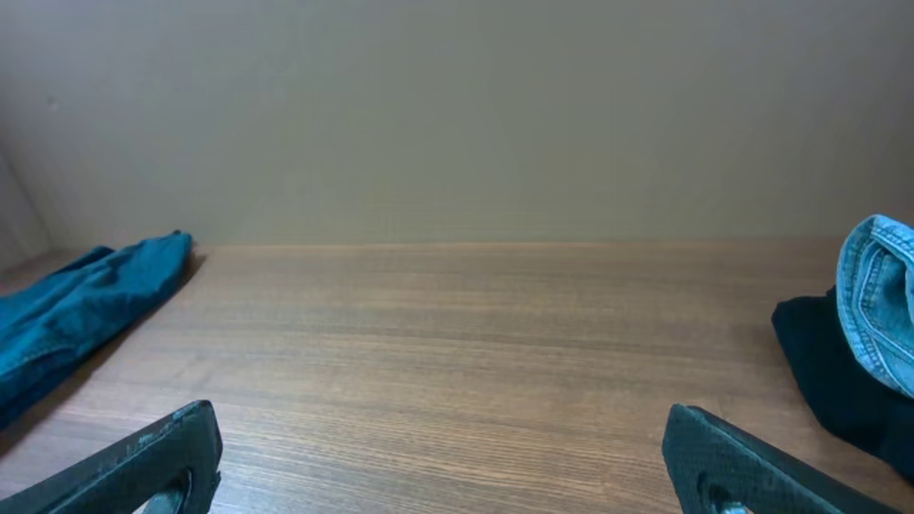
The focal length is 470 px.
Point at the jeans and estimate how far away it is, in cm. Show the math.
Position in the image: (877, 250)
Edge pixels: (875, 216), (875, 377)
Size in the image = 377 - 216 = 161 px
Physical size ≈ 9.8 cm
Depth = focal length * physical size / size in the image = 470 * 9.8 / 161 = 28.6 cm
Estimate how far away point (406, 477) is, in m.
0.310
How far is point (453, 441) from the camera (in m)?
0.333
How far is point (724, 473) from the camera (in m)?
0.076
